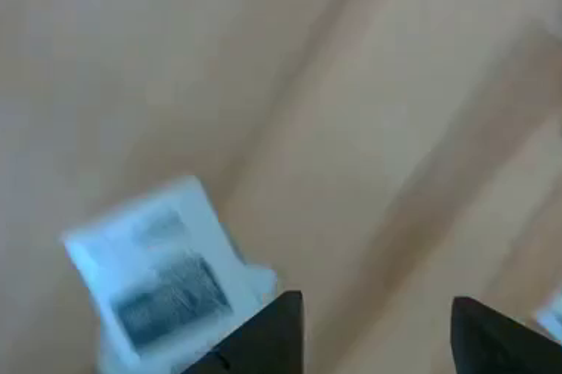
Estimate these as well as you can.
Input: Which vertical edge of the picture, right or left, is furthest from the square packet at pixel column 160, row 281?
Output: Right.
Input: Which sideways error, right or left from the camera's view, does the gripper have when the square packet at pixel column 160, row 281 is the reference?
Output: Right.
